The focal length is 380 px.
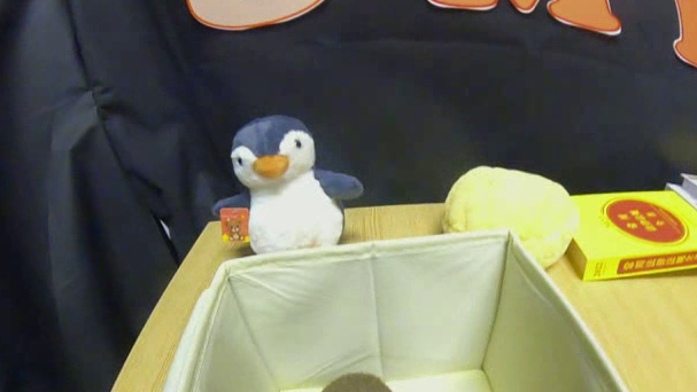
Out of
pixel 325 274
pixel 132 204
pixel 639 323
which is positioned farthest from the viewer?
pixel 132 204

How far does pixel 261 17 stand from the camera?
23.52 inches

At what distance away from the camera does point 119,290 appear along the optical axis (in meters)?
0.70

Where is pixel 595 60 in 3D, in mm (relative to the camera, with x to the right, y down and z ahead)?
(434, -329, 543)

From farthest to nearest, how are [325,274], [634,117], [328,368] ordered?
[634,117], [328,368], [325,274]

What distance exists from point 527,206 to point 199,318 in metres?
0.35

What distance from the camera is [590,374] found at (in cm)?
12.4

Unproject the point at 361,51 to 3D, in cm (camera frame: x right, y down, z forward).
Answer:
(2.0, -29.5, 61.4)

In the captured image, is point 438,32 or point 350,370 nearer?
point 350,370

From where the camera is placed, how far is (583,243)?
0.41 meters

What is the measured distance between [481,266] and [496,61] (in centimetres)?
51.3

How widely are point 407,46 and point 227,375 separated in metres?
0.61

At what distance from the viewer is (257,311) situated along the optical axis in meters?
0.24

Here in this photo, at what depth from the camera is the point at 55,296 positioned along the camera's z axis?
0.56 m

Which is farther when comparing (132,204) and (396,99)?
(132,204)

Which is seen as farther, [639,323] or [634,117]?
[634,117]

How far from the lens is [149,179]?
72.8 centimetres

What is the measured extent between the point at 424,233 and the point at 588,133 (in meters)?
0.41

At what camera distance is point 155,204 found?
2.481 ft

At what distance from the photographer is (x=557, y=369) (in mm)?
155

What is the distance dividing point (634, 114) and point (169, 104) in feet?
3.02

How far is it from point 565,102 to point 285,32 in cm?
50.7

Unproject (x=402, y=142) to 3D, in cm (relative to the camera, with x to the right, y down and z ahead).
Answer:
(9.6, -11.5, 68.1)
